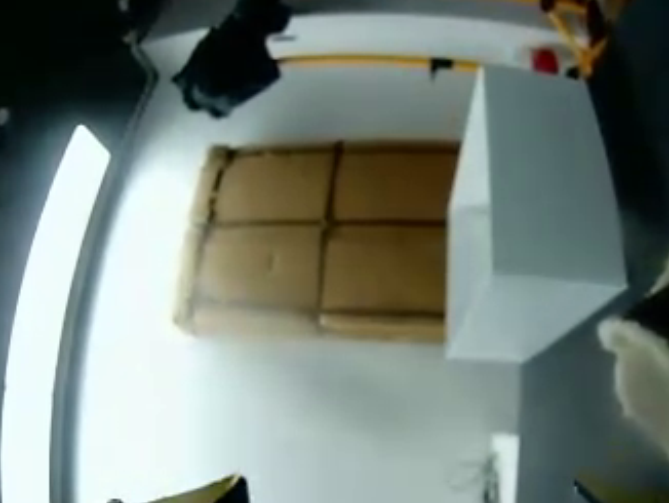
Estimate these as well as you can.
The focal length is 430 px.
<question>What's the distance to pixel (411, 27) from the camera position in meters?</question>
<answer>It's roughly 1.94 m from the lens.</answer>
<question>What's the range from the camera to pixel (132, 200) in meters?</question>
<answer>It's about 2.04 m away.</answer>
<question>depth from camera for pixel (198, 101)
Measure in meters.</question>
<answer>Estimated at 1.58 m.</answer>
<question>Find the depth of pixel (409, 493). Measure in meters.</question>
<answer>The depth is 1.35 m.</answer>
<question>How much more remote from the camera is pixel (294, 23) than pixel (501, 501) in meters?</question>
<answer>About 0.89 m.</answer>
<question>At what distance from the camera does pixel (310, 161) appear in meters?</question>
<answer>I'd say 1.80 m.</answer>
